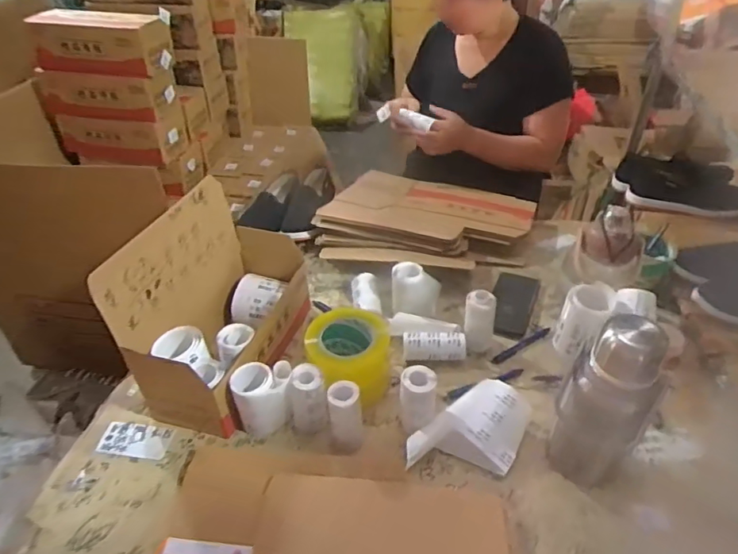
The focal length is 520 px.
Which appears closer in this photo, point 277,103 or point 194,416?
point 194,416

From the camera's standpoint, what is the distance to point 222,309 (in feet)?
3.085

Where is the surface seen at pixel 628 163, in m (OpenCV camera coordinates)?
(0.666, -0.292, 1.321)

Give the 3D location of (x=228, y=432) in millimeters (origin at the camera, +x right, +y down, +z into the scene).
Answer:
(-203, 224, 742)

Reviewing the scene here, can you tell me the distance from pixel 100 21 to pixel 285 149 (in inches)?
24.65

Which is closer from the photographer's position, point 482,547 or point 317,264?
point 482,547

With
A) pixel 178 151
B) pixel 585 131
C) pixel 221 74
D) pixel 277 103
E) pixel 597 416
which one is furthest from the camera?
pixel 585 131

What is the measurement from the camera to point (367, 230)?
1111 millimetres

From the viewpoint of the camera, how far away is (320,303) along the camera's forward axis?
1000 mm

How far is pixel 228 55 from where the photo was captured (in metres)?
1.655

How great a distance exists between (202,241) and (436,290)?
41.0cm

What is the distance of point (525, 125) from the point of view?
134.1 cm

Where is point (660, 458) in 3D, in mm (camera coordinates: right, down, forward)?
(408, 253, 720)

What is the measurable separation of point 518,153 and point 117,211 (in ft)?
3.260

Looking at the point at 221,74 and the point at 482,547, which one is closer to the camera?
the point at 482,547

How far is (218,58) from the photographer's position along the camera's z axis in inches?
63.47

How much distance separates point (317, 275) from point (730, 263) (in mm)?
822

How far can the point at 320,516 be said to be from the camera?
629 mm

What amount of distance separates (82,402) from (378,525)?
83.0 cm

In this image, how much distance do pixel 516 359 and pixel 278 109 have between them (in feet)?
4.727

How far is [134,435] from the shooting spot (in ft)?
2.518

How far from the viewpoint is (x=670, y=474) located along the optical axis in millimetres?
693

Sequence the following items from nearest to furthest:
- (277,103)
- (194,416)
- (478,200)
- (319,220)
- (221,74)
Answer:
(194,416) → (319,220) → (478,200) → (221,74) → (277,103)
